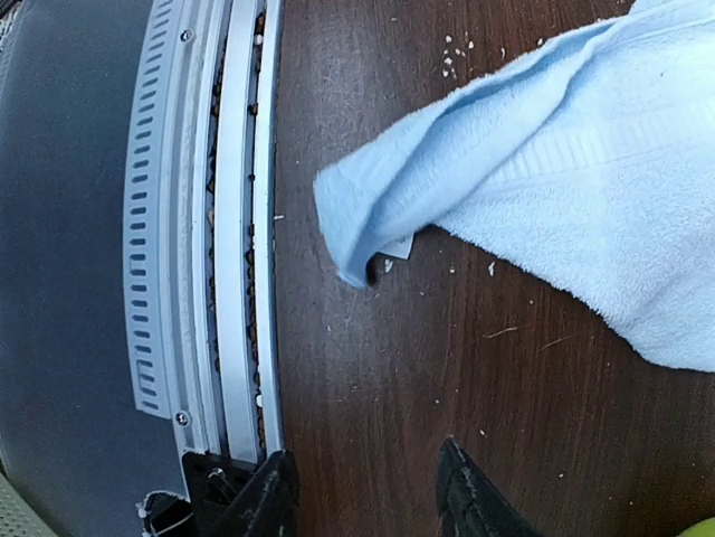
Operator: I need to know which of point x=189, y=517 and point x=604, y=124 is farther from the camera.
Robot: point x=189, y=517
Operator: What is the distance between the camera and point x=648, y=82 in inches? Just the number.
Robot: 5.8
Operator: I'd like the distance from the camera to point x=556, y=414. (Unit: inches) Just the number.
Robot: 6.9
